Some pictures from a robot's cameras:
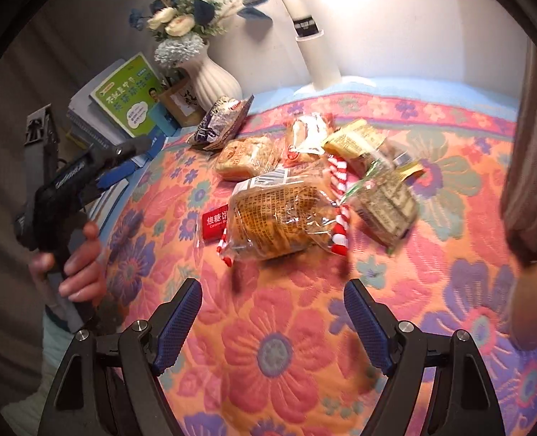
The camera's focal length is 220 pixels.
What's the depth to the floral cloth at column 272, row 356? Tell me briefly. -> Depth: 14.7 cm.
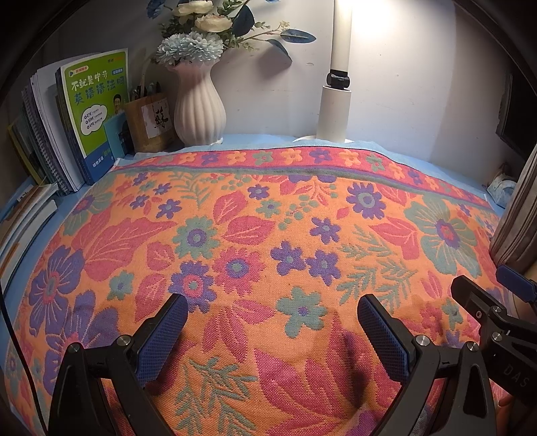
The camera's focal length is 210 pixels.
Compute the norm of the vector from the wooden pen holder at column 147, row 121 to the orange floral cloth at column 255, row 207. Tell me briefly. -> It's about 29.9 cm.
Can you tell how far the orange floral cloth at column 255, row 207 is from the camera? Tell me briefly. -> 20.4 cm.
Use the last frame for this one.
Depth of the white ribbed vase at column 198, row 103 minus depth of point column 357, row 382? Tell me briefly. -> About 16.9 cm further away.
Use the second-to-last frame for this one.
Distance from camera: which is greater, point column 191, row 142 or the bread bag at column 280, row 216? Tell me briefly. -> Point column 191, row 142 is farther.
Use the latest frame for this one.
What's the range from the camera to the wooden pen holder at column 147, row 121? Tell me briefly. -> It's roughly 29.2 cm from the lens.
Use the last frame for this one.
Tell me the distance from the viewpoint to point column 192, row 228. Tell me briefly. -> Depth: 18.3 cm.
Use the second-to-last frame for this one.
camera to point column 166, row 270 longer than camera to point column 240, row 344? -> Yep.
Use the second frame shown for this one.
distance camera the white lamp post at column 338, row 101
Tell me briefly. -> Approximately 24.6 cm.
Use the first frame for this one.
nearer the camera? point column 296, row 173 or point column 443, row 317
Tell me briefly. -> Point column 443, row 317 is in front.
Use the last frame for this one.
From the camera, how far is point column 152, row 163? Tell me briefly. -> Somewhere near 26.6 cm.
